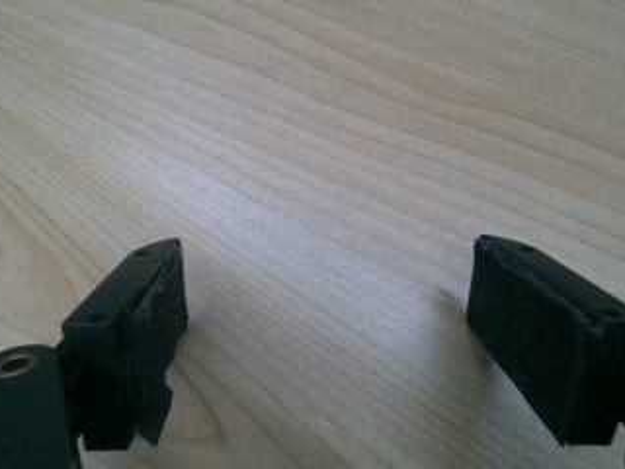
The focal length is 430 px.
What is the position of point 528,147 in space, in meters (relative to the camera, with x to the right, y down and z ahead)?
(0.066, -0.027, 0.134)

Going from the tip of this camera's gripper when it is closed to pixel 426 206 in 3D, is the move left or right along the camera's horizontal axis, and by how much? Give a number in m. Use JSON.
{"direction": "right", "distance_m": 0.029}

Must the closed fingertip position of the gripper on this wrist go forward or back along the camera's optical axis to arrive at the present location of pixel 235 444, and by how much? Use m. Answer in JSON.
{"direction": "back", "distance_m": 0.021}

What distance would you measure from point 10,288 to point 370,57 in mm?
135

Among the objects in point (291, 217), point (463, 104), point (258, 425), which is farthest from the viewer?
point (463, 104)

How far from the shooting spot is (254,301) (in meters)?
0.108

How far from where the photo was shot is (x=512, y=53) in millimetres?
156

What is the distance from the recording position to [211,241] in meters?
0.116

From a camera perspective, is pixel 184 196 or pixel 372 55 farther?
pixel 372 55

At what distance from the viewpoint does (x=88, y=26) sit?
16.1 cm

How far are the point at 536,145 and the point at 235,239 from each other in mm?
96

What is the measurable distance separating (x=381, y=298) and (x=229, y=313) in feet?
0.128

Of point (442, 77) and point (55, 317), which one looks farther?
point (442, 77)

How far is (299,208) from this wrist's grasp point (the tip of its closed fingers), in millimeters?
18

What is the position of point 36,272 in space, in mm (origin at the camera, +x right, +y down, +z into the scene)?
(-74, 10, 110)

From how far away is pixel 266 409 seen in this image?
9.6 centimetres

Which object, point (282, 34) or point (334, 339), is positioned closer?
point (334, 339)

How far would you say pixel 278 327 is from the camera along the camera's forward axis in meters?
0.106

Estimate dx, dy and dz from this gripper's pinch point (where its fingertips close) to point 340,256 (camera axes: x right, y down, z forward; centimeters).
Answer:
(0.5, 0.0, 0.2)

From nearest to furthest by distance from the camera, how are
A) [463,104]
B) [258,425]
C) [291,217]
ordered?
[258,425] < [291,217] < [463,104]

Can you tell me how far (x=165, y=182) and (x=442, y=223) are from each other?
3.20 inches

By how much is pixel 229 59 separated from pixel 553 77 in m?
0.114

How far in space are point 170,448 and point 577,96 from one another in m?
0.161

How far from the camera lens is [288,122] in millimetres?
137

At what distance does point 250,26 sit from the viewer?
0.162m

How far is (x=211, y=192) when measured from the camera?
124 mm

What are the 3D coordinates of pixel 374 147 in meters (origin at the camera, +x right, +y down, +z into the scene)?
(0.019, -0.027, 0.133)
